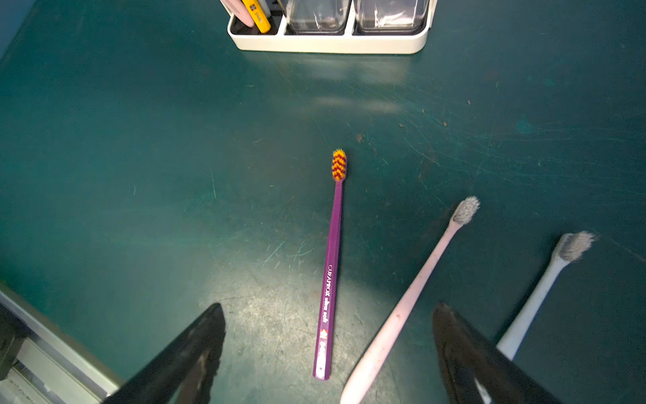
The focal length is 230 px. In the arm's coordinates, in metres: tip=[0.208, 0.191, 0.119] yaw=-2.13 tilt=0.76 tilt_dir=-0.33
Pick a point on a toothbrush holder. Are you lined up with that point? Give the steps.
Toothbrush holder: pixel (328, 45)
Going straight down, the gripper lands at: (350, 286)
Offset right in the picture ≈ -0.018 m
Offset up in the picture ≈ 0.236 m
Picture right, in the arm's axes = (cos(yaw), sin(yaw)) = (cos(-2.13), sin(-2.13)) = (-0.531, -0.848)
Picture up, in the arm's axes = (-sin(yaw), cos(yaw)) = (0.848, -0.531)
Move = offset right * picture right + offset up * picture up = -0.018 * (-0.531, -0.848) + 0.236 * (0.848, -0.531) = (0.210, -0.110) m
New position = tip + move = (0.208, 0.191) + (0.210, -0.110) = (0.418, 0.081) m
Length of the move = sqrt(0.210^2 + (-0.110)^2) = 0.237 m
Lined up (within 0.02 m)? 0.237 >= 0.02, so no
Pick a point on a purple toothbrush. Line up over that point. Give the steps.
Purple toothbrush: pixel (332, 273)
Going straight down, the gripper lands at: (350, 286)
Offset right in the picture ≈ -0.016 m
Offset up in the picture ≈ 0.010 m
Picture right, in the arm's axes = (cos(yaw), sin(yaw)) = (cos(-2.13), sin(-2.13)) = (-0.531, -0.848)
Picture up, in the arm's axes = (-sin(yaw), cos(yaw)) = (0.848, -0.531)
Move = offset right * picture right + offset up * picture up = -0.016 * (-0.531, -0.848) + 0.010 * (0.848, -0.531) = (0.017, 0.008) m
New position = tip + move = (0.208, 0.191) + (0.017, 0.008) = (0.225, 0.199) m
Length of the move = sqrt(0.017^2 + 0.008^2) = 0.019 m
Lined up before moving (within 0.02 m)? 0.019 < 0.02, so yes
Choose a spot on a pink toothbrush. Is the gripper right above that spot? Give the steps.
Pink toothbrush: pixel (412, 297)
Going straight down, the gripper lands at: (350, 286)
Offset right in the picture ≈ 0.051 m
Offset up in the picture ≈ -0.006 m
Picture right, in the arm's axes = (cos(yaw), sin(yaw)) = (cos(-2.13), sin(-2.13)) = (-0.531, -0.848)
Picture up, in the arm's axes = (-sin(yaw), cos(yaw)) = (0.848, -0.531)
Move = offset right * picture right + offset up * picture up = 0.051 * (-0.531, -0.848) + (-0.006) * (0.848, -0.531) = (-0.032, -0.040) m
New position = tip + move = (0.208, 0.191) + (-0.032, -0.040) = (0.176, 0.151) m
Length of the move = sqrt((-0.032)^2 + (-0.040)^2) = 0.051 m
Lined up (within 0.02 m)? 0.051 >= 0.02, so no
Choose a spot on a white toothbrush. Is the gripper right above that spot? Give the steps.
White toothbrush: pixel (538, 297)
Going straight down, the gripper lands at: (350, 286)
Offset right in the picture ≈ 0.142 m
Offset up in the picture ≈ -0.003 m
Picture right, in the arm's axes = (cos(yaw), sin(yaw)) = (cos(-2.13), sin(-2.13)) = (-0.531, -0.848)
Picture up, in the arm's axes = (-sin(yaw), cos(yaw)) = (0.848, -0.531)
Move = offset right * picture right + offset up * picture up = 0.142 * (-0.531, -0.848) + (-0.003) * (0.848, -0.531) = (-0.078, -0.119) m
New position = tip + move = (0.208, 0.191) + (-0.078, -0.119) = (0.130, 0.072) m
Length of the move = sqrt((-0.078)^2 + (-0.119)^2) = 0.142 m
Lined up (within 0.02 m)? 0.142 >= 0.02, so no
